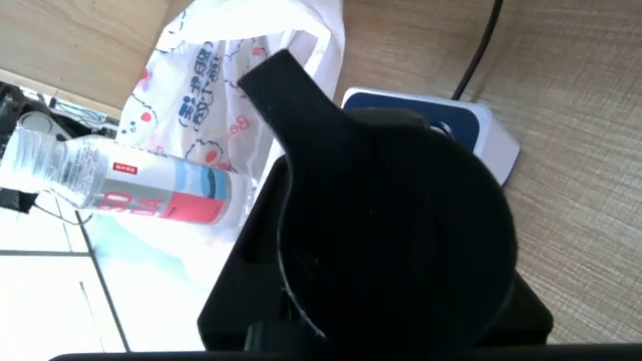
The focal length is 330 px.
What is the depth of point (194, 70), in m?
0.42
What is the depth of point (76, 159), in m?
0.22
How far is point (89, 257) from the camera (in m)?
2.45
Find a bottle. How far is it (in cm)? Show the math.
Pixel: (112, 176)
Endpoints: (117, 212), (135, 147)
Size in pixels = √((135 - 117)² + (212 - 147)²) = 67 px
Physical size ≈ 5.1 cm
Depth = focal length · physical size / size in pixels = 330 · 5.1 / 67 = 25.1 cm
